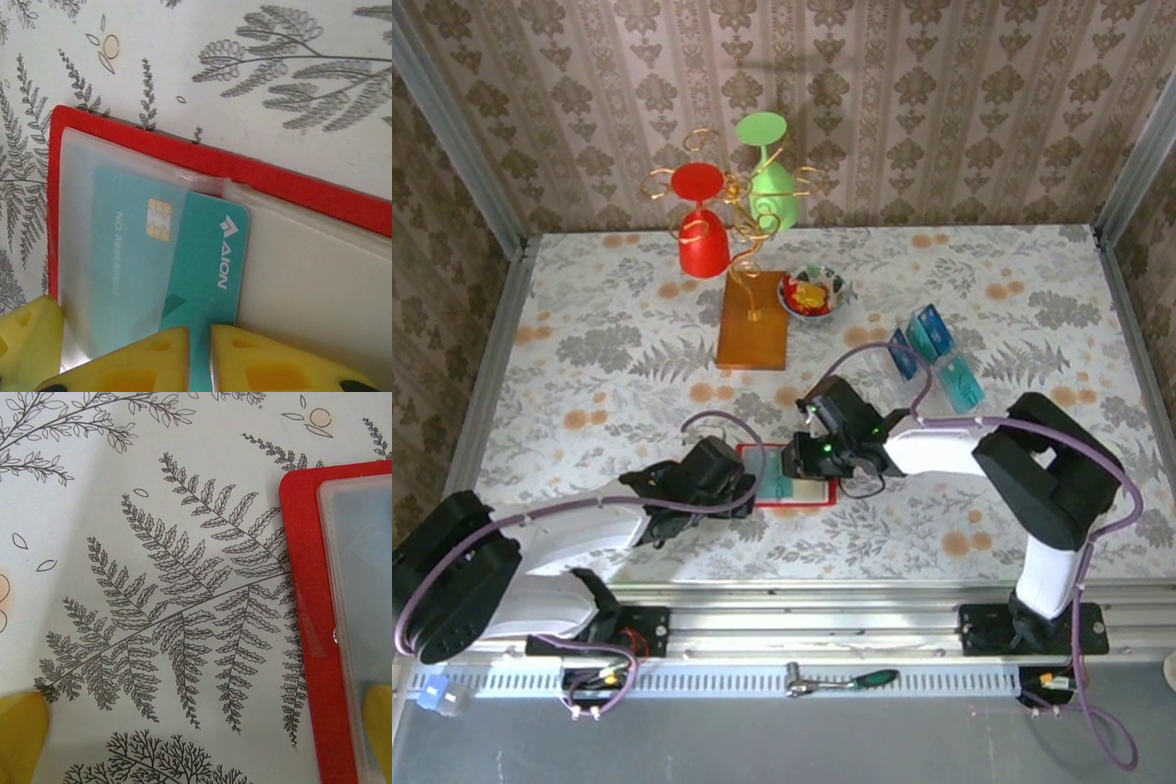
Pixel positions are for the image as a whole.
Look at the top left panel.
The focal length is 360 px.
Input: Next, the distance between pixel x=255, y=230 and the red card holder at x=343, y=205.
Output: 0.8 inches.
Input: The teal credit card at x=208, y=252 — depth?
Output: 3.6 inches.
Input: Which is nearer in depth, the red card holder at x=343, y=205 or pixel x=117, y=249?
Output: The red card holder at x=343, y=205.
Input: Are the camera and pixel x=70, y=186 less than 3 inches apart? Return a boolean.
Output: False
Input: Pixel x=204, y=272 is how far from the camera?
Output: 3.7 inches.
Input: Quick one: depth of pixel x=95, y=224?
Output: 4.6 inches.
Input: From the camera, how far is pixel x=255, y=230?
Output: 3.4 inches.
